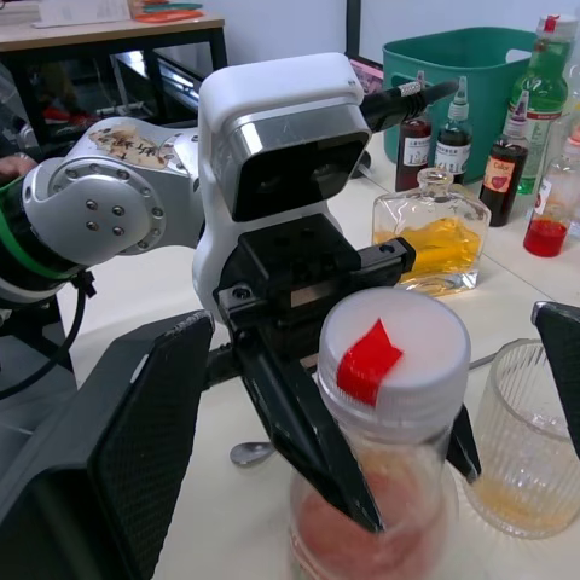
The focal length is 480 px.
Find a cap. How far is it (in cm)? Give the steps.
Location: (416, 401)
Endpoints: (319, 355), (466, 376)
Size in the image = sqrt((466 - 319)**2 + (376 - 355)**2) = 148 px
True size ~ 3.7 cm
Depth = focal length * true size / size in the image = 480 * 3.7 / 148 = 12.0 cm
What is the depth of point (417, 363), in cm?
11.5
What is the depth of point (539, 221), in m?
0.476
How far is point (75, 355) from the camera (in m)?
0.369
